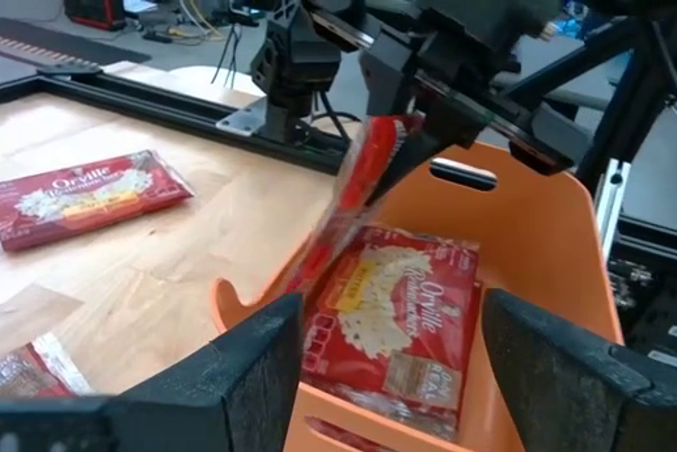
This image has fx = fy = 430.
(1) Would moving right or moving left take the gripper away from the basket located at (529, 218)?
Solution: left
(2) gripper needs to avoid the red popcorn bag located at (49, 207) — move left or right?
Solution: right
